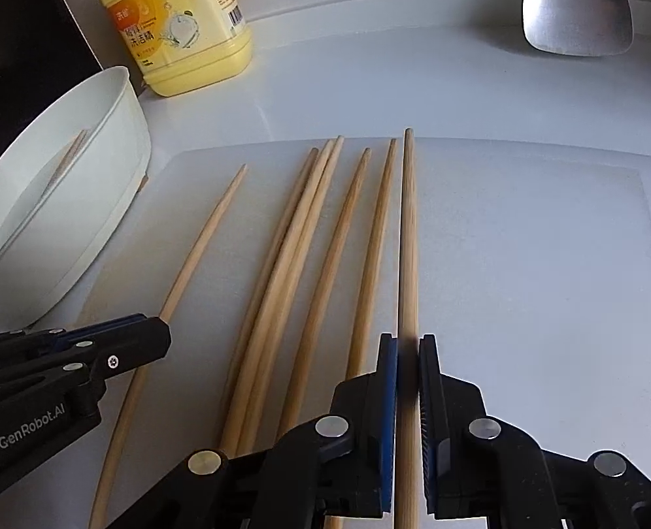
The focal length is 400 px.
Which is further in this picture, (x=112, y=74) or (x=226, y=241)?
(x=112, y=74)

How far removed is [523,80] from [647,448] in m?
0.262

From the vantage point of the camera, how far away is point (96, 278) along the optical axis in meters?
0.273

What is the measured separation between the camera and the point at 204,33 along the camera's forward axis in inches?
13.74

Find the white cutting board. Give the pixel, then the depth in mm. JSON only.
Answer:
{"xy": [534, 269], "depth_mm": 159}

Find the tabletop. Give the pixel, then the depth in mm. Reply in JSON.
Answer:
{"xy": [403, 86], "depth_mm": 287}

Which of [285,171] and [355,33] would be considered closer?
[285,171]

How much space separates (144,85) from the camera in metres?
0.485

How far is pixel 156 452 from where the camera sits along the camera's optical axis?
0.165m

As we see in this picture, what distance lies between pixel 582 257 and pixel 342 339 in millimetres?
113

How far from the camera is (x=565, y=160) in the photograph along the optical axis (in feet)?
0.614

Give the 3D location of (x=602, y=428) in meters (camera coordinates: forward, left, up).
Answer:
(0.113, -0.099, -0.062)

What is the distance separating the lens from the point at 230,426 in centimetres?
15.8

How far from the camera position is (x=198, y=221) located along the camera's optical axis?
0.249m

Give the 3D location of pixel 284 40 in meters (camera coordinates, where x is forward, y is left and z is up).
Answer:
(0.407, 0.057, 0.251)

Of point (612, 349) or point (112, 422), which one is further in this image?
point (112, 422)

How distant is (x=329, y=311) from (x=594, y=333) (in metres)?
0.115

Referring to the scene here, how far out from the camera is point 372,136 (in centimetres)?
25.8

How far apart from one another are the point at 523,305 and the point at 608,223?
6.5 cm
